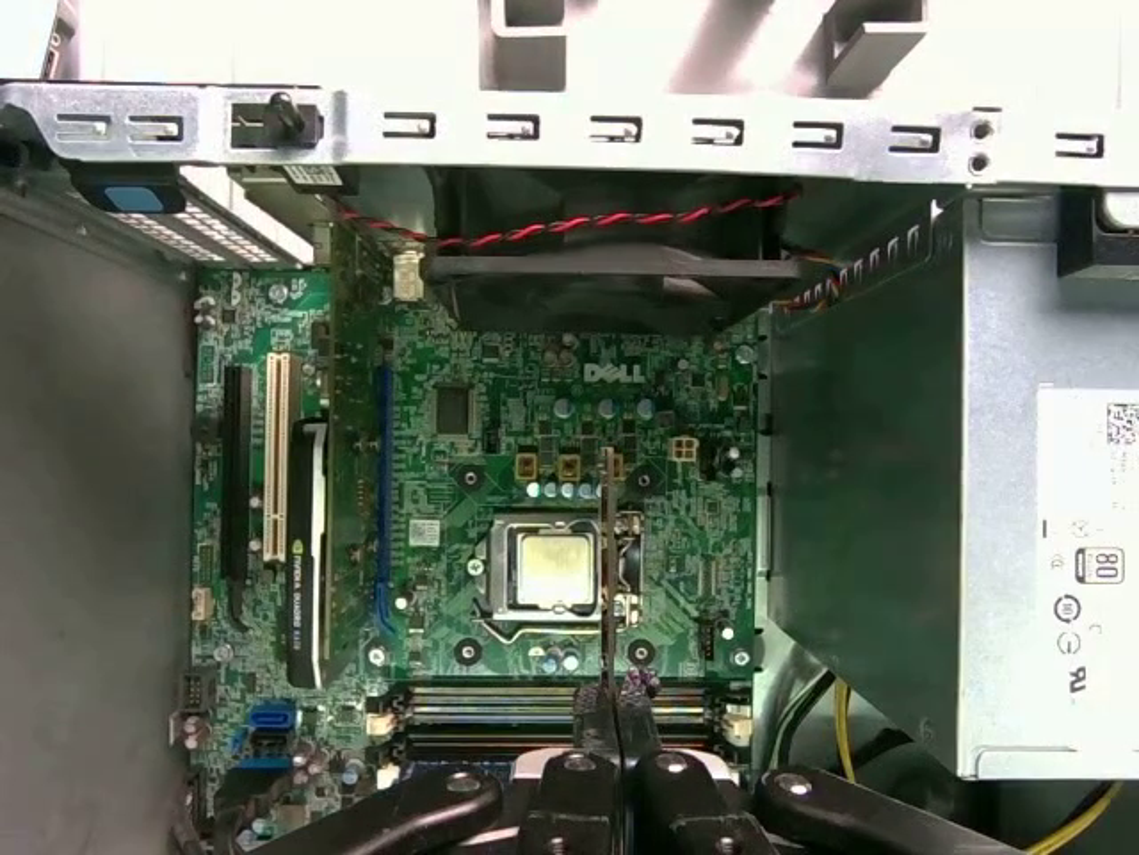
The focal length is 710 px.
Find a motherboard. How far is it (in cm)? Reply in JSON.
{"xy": [404, 544], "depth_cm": 30.5}
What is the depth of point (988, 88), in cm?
32.7
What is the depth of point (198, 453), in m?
0.303
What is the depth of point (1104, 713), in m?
0.167
